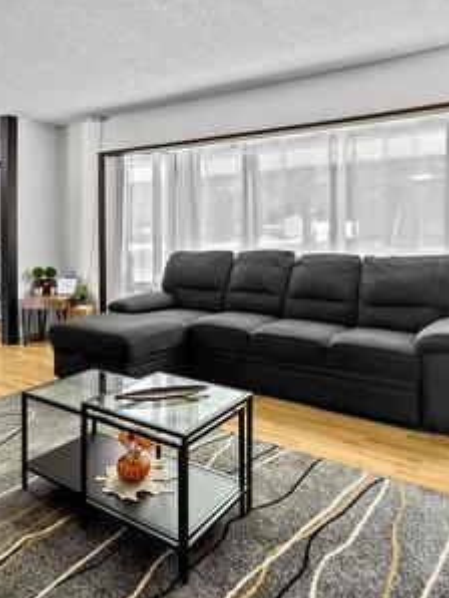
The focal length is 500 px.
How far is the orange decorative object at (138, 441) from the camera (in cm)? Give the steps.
Endpoints: (117, 436), (153, 449)
Actual size: about 15.0 cm
Size in the image = sqrt((153 - 117)^2 + (449 - 436)^2) = 38 px
Depth = focal length * actual size / size in the image = 500 * 15.0 / 38 = 197.4 cm
